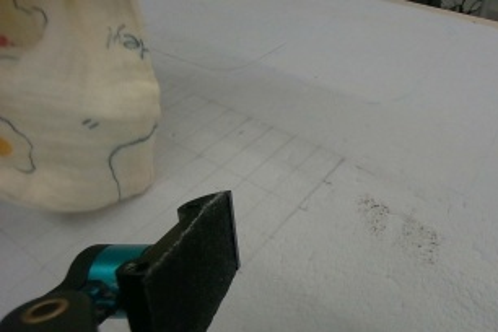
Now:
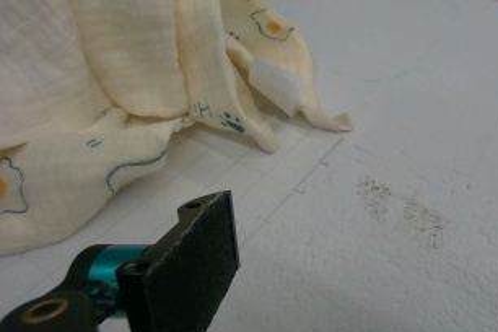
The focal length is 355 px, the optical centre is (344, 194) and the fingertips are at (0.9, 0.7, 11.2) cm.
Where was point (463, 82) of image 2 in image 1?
[460, 104]
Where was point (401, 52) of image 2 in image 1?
[400, 76]
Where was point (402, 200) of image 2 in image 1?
[401, 218]
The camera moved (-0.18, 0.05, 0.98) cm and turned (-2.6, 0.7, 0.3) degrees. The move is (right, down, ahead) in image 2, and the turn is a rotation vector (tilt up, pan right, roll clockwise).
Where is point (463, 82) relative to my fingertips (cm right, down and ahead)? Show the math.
Match in image 1: (460, 104)
Lens distortion: small
With the camera's turn undone = (460, 104) rotated by (2.6, -0.7, -0.3) degrees = (456, 86)
Shift in x = 456 − 463 = -7 px, too small to triangulate
Depth ≈ 25.3 cm
Right of the camera = (x − centre x) × depth / focal length = (463 − 344) × 25.3 / 355 = 8.5 cm
Down from the camera = (y − centre y) × depth / focal length = (82 − 194) × 25.3 / 355 = -8.0 cm
Offset = (right, down, depth) − fingertips = (8.5, -8.0, 25.3) − (0.9, 0.7, 11.2) = (7.6, -8.7, 14.1) cm
Between the fingers? no
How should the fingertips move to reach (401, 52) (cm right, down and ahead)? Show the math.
Match in image 1: (400, 76)
Lens distortion: small
With the camera's turn undone = (400, 76) rotated by (2.6, -0.7, -0.3) degrees = (396, 58)
Shift in y = 58 − 52 = 6 px, too small to triangulate
Depth ≈ 27.6 cm
Right of the camera = (x − centre x) × depth / focal length = (401 − 344) × 27.6 / 355 = 4.4 cm
Down from the camera = (y − centre y) × depth / focal length = (52 − 194) × 27.6 / 355 = -11.0 cm
Offset = (right, down, depth) − fingertips = (4.4, -11.0, 27.6) − (0.9, 0.7, 11.2) = (3.5, -11.7, 16.4) cm
Between the fingers? no
